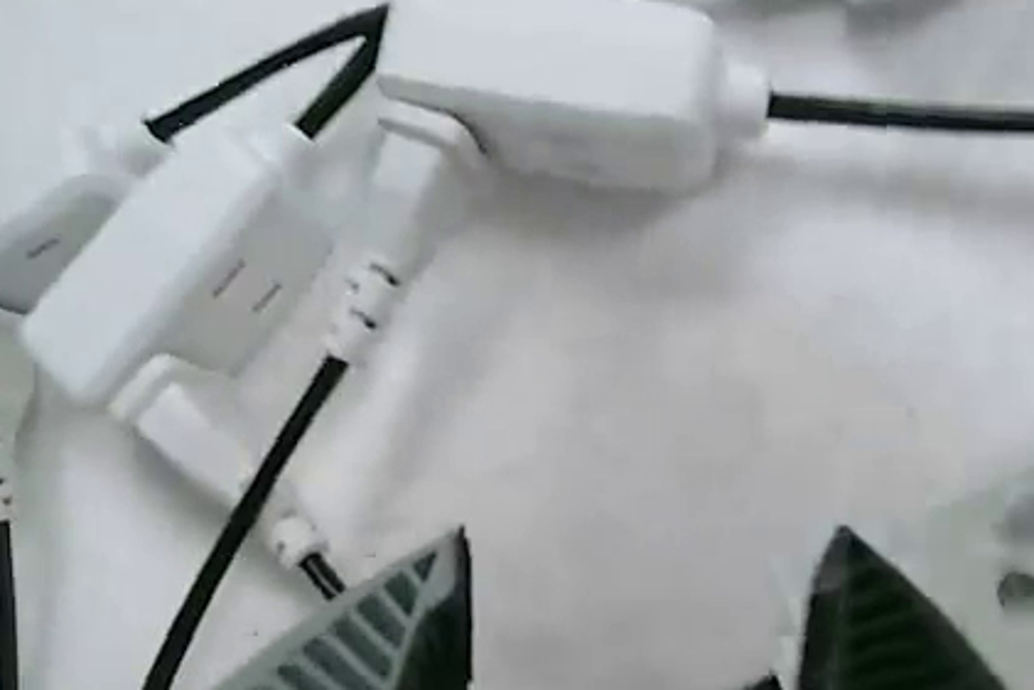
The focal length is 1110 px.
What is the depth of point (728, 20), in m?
0.154
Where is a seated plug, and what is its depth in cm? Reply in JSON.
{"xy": [408, 190], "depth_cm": 15.4}
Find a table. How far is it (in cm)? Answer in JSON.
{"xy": [777, 411], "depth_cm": 14.7}
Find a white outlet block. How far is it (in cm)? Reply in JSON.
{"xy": [558, 82], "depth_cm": 14.3}
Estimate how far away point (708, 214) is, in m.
0.151
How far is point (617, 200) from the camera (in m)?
0.155
